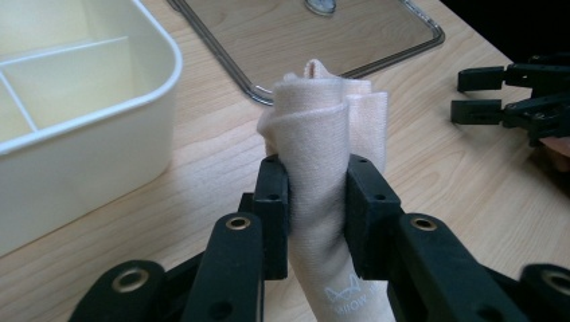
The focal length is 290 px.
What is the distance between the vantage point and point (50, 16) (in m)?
0.180

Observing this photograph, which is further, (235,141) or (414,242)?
(235,141)

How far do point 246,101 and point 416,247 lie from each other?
18.3 centimetres

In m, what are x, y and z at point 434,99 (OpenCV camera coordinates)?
(0.153, -0.063, 0.298)

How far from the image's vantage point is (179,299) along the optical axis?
0.064 m

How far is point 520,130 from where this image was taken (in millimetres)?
316

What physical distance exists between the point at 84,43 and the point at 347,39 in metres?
0.234

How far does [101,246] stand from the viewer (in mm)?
147

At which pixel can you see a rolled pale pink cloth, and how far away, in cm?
(323, 134), 8.6 cm

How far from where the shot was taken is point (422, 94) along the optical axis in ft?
0.970

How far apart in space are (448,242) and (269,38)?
249 mm

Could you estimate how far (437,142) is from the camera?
264 millimetres

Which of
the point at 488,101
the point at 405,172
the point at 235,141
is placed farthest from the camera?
the point at 488,101

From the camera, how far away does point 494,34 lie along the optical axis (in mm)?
474

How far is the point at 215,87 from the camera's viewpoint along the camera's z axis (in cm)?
22.1

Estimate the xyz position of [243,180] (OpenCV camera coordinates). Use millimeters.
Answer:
(-27, 12, 189)

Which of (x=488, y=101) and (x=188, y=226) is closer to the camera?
(x=188, y=226)

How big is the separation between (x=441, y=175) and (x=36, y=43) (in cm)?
31.0
